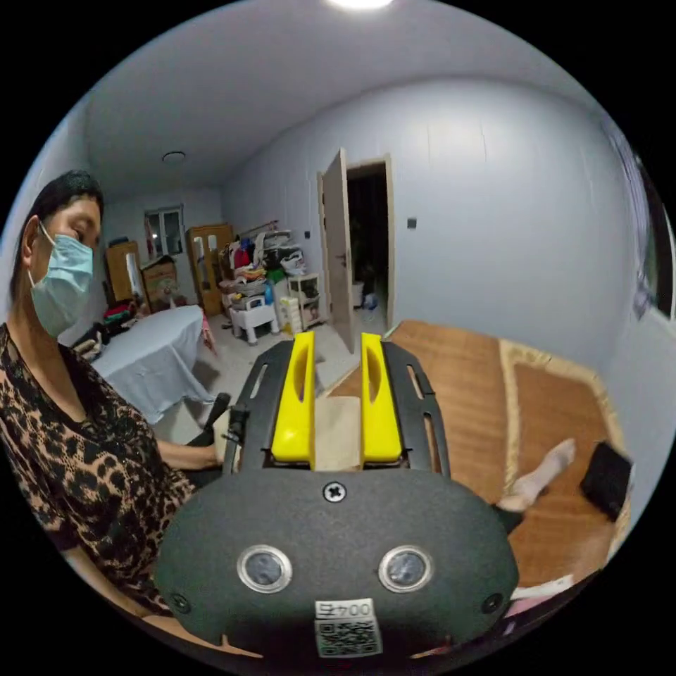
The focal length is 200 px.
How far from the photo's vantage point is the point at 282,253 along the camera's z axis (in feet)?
8.942

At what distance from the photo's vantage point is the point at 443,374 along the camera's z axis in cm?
107.2

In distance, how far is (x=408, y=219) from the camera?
186.9cm

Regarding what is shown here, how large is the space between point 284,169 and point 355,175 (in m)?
1.363

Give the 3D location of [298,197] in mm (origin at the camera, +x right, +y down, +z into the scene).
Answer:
(-659, -2326, 2593)

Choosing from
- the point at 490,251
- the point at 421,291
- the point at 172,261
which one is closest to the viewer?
the point at 490,251

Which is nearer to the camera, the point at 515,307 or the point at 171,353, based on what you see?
the point at 171,353

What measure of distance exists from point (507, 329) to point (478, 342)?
72.4 cm

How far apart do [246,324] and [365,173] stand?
2.656 metres

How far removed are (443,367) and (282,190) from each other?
3.548 metres

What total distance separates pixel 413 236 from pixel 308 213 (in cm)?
169.5

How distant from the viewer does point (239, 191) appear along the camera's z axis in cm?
322.7

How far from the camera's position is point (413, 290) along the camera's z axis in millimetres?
2173

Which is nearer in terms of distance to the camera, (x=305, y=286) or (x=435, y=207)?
(x=435, y=207)

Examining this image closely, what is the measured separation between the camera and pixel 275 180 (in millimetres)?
2663

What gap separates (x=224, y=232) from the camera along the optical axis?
3654 mm

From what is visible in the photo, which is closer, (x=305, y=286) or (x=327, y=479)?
(x=327, y=479)

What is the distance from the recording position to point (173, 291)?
2.968 m

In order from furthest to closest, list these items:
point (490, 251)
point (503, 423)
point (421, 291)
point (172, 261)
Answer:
point (172, 261) > point (421, 291) > point (490, 251) > point (503, 423)

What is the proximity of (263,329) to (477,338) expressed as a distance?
3009 millimetres

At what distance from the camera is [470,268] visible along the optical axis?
1.680 meters

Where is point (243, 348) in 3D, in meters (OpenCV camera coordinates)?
(-1.433, 0.065, 2.757)

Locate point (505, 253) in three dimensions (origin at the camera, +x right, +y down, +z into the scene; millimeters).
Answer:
(1599, -874, 1384)
